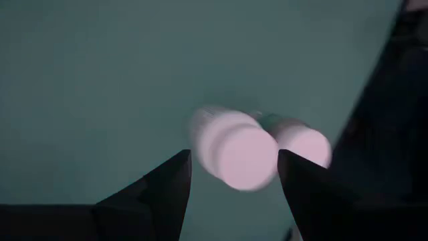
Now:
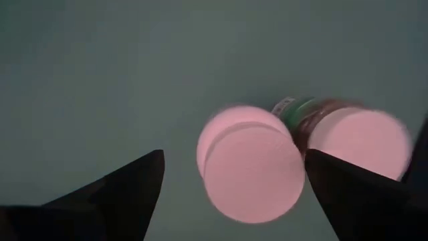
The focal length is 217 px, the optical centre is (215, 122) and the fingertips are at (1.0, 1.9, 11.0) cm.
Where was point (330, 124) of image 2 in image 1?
[290, 135]
